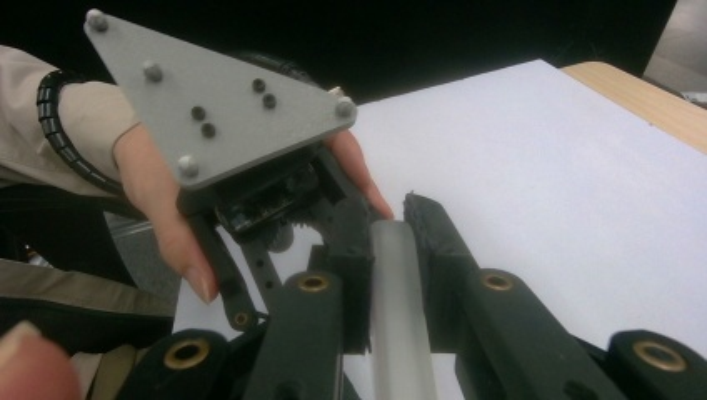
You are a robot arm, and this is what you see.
Does the surface at <314, 177> or the surface at <436, 59> sit farther from the camera? -> the surface at <436, 59>
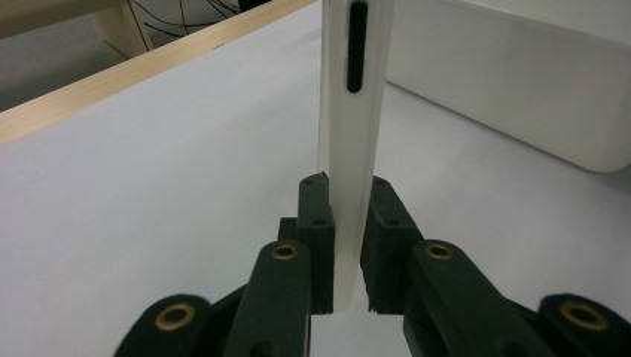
Does the surface at <262, 149> or the surface at <140, 225> sit farther from the camera? -> the surface at <262, 149>
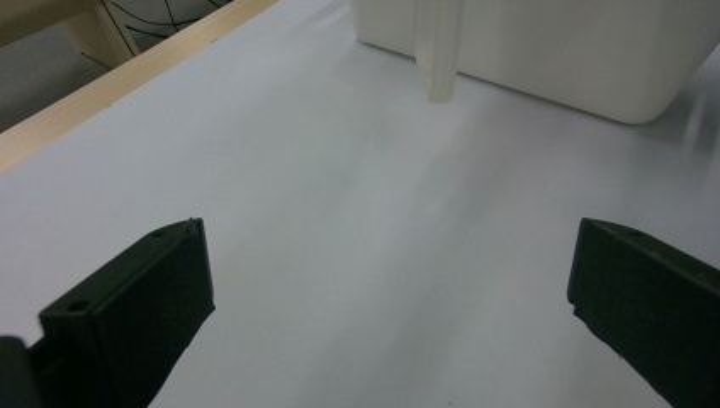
Does the white box at <542, 51> or the surface at <476, 97> sit farther from the camera? -> the surface at <476, 97>
